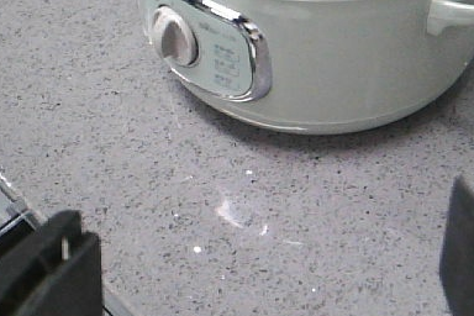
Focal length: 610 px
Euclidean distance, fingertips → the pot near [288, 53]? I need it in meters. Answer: 0.233 m.
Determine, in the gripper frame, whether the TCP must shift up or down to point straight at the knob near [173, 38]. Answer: Down.
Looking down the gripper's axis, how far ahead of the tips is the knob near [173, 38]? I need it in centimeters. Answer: 26.0 cm.
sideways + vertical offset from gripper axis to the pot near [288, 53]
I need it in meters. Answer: 0.014 m to the right; 0.034 m down.
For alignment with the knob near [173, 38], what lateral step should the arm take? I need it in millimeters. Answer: 55 mm to the left.
